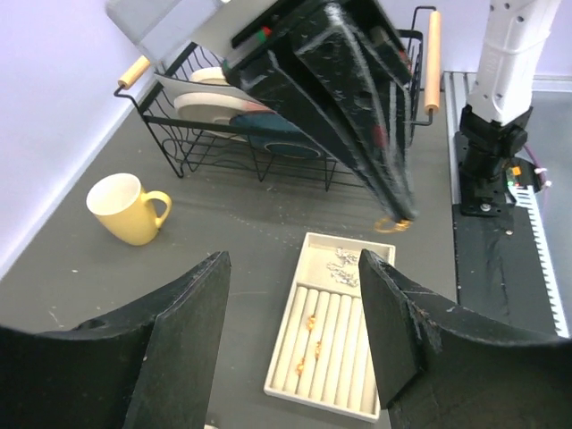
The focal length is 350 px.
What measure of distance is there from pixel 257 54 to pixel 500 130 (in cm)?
45.0

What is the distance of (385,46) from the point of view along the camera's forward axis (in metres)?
0.179

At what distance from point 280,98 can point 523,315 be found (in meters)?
0.461

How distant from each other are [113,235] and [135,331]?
1.970ft

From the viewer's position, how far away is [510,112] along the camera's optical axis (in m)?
0.460

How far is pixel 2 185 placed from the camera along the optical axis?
0.581m

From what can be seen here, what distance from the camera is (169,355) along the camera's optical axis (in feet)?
0.265

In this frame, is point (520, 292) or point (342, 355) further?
point (520, 292)

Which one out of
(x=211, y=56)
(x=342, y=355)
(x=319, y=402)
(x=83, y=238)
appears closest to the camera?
(x=319, y=402)

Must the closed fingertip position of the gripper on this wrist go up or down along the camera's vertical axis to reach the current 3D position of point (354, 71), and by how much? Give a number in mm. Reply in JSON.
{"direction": "up", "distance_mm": 83}

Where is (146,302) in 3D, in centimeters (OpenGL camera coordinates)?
(-3.8, -2.3, -9.2)

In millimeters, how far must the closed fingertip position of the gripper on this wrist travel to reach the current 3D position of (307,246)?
391

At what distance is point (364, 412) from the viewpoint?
1.293ft

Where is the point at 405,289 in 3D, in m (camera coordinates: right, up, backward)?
(0.033, -0.021, -0.101)

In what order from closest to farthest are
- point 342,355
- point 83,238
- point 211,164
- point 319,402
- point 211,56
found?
point 319,402
point 342,355
point 83,238
point 211,164
point 211,56

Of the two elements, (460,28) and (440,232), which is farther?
(460,28)

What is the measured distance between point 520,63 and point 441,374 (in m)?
0.465

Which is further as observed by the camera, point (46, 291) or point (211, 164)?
point (211, 164)

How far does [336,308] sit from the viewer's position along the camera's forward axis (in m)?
0.472

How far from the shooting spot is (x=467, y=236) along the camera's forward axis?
0.534 meters

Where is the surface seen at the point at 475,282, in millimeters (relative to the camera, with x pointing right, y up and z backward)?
(261, -95, -487)

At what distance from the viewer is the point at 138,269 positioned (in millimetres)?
553

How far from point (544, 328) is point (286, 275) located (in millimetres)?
345

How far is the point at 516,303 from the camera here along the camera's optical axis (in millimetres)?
462

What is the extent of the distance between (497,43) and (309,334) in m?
0.419

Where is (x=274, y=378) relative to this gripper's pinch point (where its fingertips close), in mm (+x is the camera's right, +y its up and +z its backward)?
(-20, -180, -274)

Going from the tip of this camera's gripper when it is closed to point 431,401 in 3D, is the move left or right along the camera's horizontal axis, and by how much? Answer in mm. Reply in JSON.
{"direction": "right", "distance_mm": 28}
